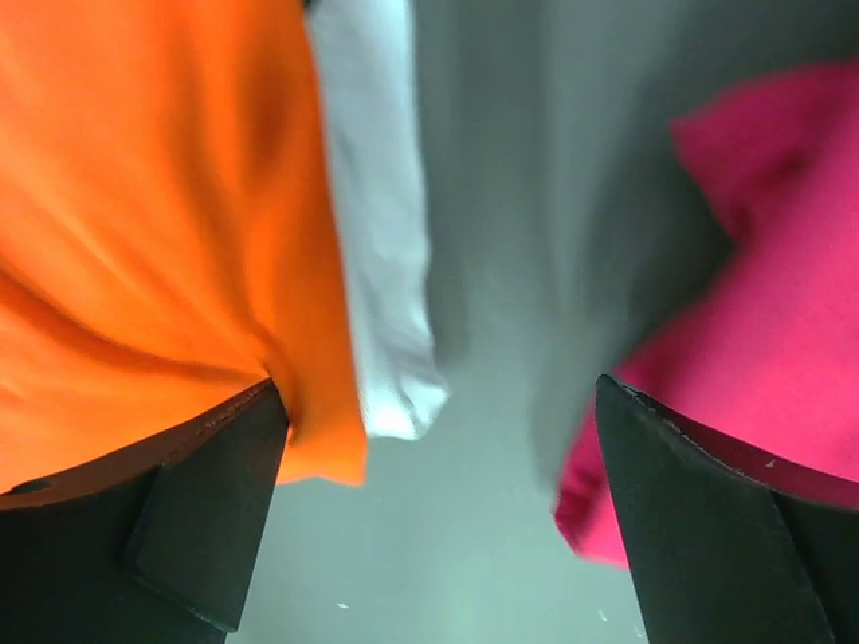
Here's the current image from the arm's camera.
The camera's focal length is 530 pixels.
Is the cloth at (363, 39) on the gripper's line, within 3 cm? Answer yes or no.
No.

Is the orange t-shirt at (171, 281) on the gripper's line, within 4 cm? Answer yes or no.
No.

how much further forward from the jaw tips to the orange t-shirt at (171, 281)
Around 0.028 m to go.

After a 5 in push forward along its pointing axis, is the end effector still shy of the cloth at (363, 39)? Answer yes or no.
No.

